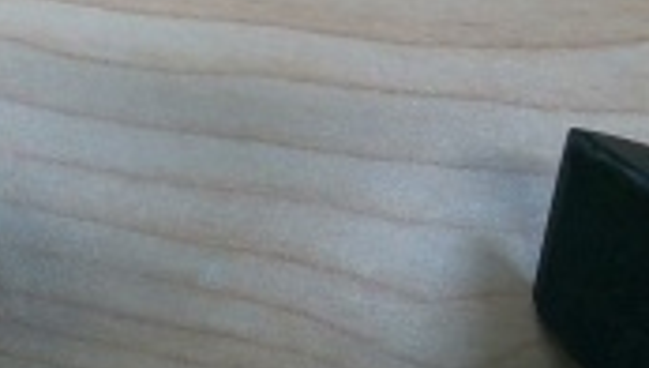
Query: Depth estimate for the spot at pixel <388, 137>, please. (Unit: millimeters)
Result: 117
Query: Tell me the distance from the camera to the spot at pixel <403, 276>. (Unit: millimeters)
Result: 109
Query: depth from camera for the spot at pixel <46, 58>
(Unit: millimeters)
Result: 113
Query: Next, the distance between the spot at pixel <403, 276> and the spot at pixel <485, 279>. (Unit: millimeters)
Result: 11
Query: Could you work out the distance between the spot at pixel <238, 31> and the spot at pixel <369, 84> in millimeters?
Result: 21
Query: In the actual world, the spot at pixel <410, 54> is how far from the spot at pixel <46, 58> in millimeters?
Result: 53
